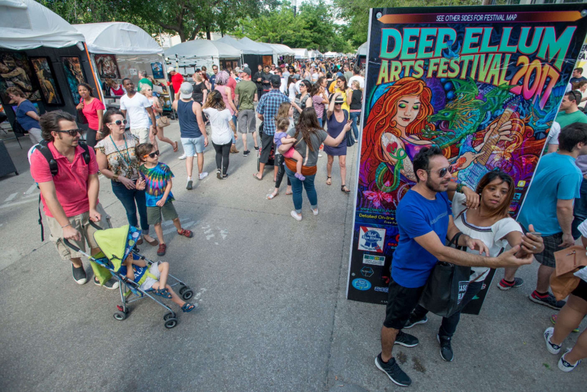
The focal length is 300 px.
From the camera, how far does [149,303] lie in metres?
3.34

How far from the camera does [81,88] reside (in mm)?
5820

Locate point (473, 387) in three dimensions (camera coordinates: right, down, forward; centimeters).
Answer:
(148, 157, 246)

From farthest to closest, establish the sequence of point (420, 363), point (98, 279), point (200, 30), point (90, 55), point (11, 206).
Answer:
1. point (200, 30)
2. point (90, 55)
3. point (11, 206)
4. point (98, 279)
5. point (420, 363)

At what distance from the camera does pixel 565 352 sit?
109 inches

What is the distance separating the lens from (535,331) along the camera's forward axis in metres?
2.95

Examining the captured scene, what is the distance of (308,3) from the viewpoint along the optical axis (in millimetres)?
52688

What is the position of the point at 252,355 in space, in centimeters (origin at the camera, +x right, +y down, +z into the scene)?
(-37, 145, 273)

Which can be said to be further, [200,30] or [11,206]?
[200,30]

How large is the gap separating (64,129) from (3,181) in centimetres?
533

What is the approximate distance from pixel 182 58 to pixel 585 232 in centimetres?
1648

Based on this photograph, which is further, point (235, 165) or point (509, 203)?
point (235, 165)

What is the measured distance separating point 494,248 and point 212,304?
272cm

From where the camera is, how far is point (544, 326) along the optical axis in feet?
9.90

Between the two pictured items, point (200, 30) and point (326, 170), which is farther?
point (200, 30)

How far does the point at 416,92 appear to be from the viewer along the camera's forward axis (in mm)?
2227

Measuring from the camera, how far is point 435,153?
6.73 feet

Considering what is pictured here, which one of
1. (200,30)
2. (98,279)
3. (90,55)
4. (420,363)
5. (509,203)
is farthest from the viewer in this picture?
(200,30)

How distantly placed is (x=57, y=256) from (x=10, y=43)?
5811 mm

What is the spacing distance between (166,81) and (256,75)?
154 inches

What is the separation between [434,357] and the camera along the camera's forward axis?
2.71m

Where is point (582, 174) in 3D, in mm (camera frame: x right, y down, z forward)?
(2975, -218, 3096)

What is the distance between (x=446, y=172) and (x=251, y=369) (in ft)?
7.37
